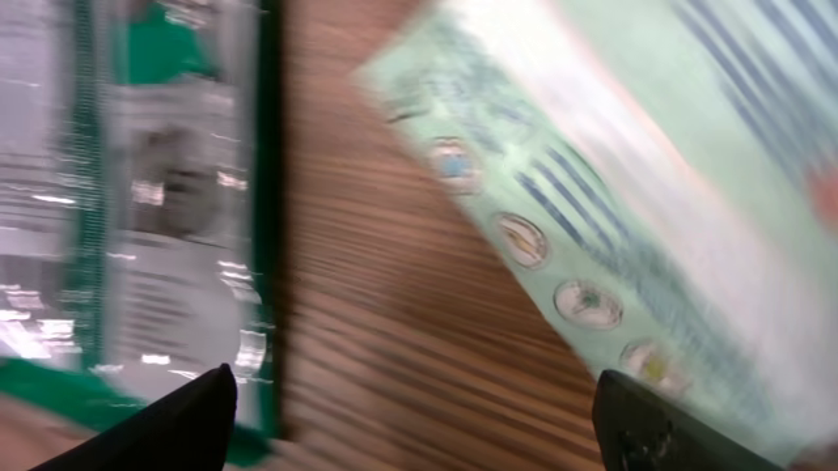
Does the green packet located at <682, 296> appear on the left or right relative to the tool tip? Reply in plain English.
In this image, the green packet located at <682, 296> sits on the gripper's right.

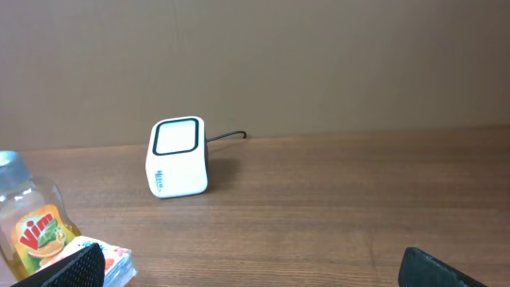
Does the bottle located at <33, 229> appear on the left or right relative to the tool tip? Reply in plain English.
In this image, the bottle located at <33, 229> sits on the gripper's left.

